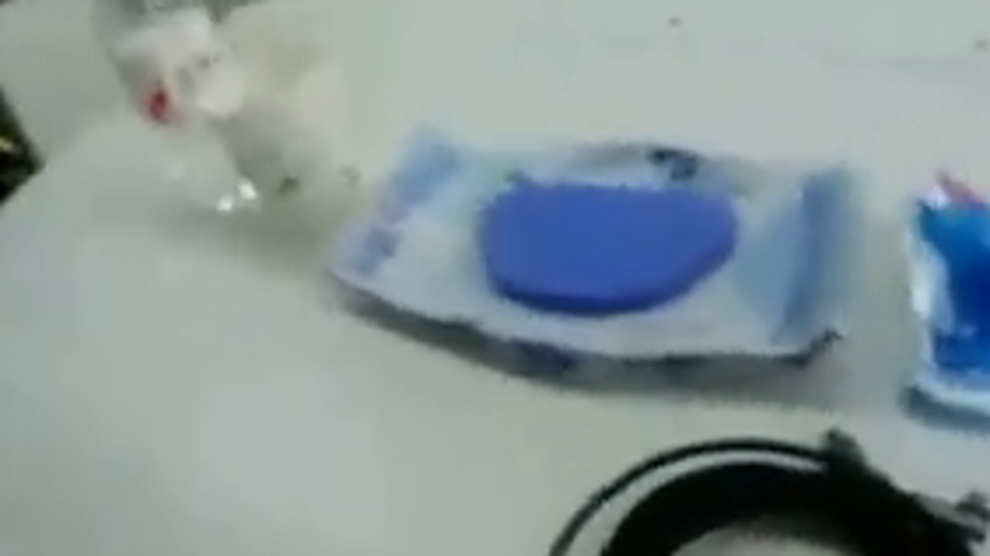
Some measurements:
Length of the blue disc at pixel x=596, y=250 (centimetres)? Leave out the unit. Answer: 10.2
Guess how far the blue disc at pixel x=596, y=250 is from the lens. Give it in centimetres. Leave out the unit. Answer: 29.1
